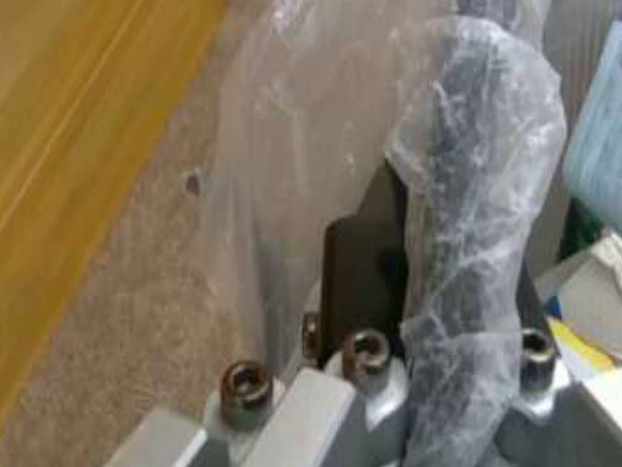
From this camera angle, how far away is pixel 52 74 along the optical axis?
464mm

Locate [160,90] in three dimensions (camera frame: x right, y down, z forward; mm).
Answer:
(-129, -93, 522)

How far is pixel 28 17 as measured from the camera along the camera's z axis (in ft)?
1.629

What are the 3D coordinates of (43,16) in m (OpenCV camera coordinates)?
(-0.215, -0.132, 0.494)

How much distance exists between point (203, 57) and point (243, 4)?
6.1cm

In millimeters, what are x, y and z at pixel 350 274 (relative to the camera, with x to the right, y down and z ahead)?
(8, 6, 114)

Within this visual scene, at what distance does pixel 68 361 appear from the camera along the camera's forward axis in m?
0.456

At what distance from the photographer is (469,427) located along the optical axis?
0.303 feet

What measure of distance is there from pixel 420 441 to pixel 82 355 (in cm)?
40.7

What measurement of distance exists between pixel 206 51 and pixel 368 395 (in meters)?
0.503

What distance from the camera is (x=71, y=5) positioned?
494 millimetres

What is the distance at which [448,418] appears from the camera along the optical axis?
94mm

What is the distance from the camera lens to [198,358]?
1.439ft

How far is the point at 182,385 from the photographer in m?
0.433

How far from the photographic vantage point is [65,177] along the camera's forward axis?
0.452 meters
